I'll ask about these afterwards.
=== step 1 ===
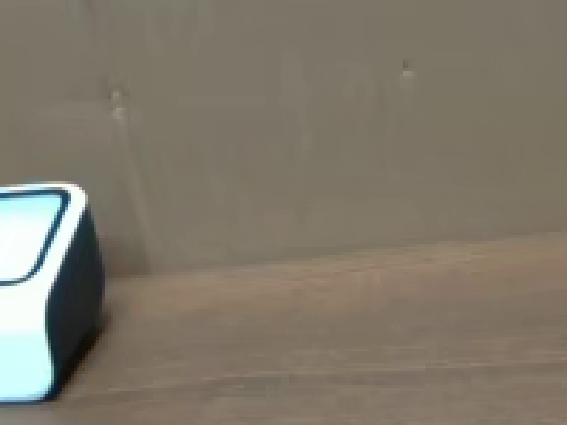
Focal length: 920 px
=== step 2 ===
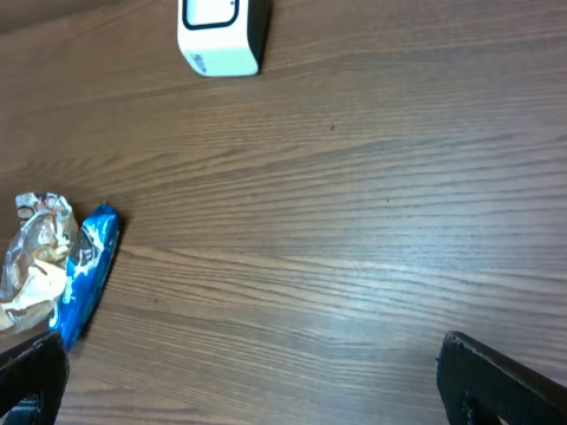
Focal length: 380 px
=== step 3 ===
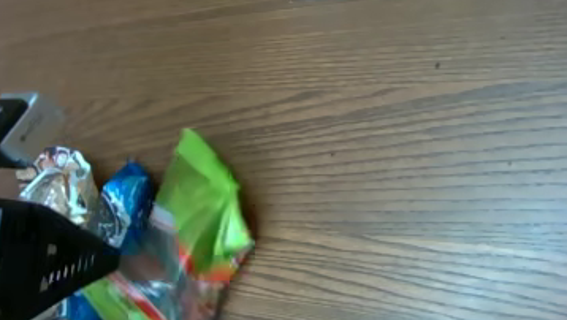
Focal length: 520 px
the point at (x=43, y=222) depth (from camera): 307 mm
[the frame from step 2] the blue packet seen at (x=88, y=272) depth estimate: 438 mm
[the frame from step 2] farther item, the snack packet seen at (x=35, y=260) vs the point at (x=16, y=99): the point at (x=16, y=99)
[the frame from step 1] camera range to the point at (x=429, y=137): 613 mm
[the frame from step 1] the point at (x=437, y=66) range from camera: 597 mm
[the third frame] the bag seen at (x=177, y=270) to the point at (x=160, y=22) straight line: 274 mm
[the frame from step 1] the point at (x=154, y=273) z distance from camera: 666 mm
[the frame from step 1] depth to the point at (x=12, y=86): 630 mm
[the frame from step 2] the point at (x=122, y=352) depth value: 436 mm
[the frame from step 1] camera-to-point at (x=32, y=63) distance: 623 mm
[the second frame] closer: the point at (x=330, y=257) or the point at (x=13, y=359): the point at (x=13, y=359)
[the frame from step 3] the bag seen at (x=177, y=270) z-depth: 421 mm
